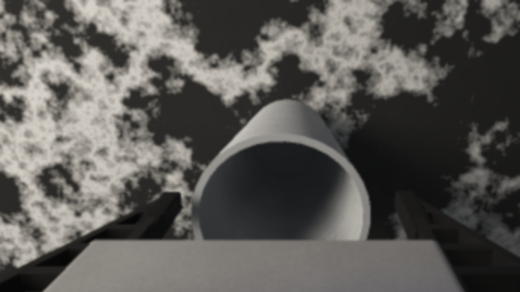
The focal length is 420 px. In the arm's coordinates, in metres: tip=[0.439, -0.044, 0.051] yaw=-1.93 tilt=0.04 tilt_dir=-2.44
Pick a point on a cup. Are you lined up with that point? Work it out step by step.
Cup: pixel (280, 183)
Where the gripper would land: (292, 125)
Offset right in the picture ≈ -0.007 m
Offset up in the picture ≈ -0.033 m
Picture right, in the arm's axes = (cos(yaw), sin(yaw)) = (cos(-1.93), sin(-1.93)) = (-0.352, -0.936)
Picture up, in the arm's axes = (-sin(yaw), cos(yaw)) = (0.936, -0.352)
Move = offset right × picture right + offset up × picture up = -0.007 × (-0.352, -0.936) + (-0.033) × (0.936, -0.352) = (-0.028, 0.018) m
New position = tip + move = (0.439, -0.044) + (-0.028, 0.018) = (0.411, -0.026) m
Distance to move = √((-0.028)² + 0.018²) = 0.033 m
Lined up (within 0.02 m)? 0.033 ≥ 0.02, so no
